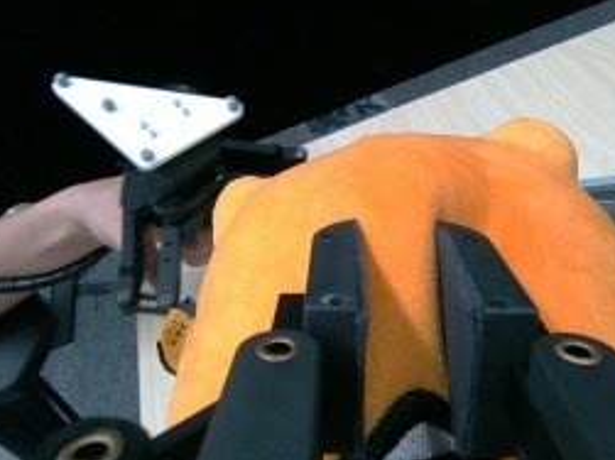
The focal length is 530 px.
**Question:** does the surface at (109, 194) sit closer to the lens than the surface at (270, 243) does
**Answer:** No

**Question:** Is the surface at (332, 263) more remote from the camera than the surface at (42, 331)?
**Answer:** No

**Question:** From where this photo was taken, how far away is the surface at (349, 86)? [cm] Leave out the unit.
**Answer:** 77.5

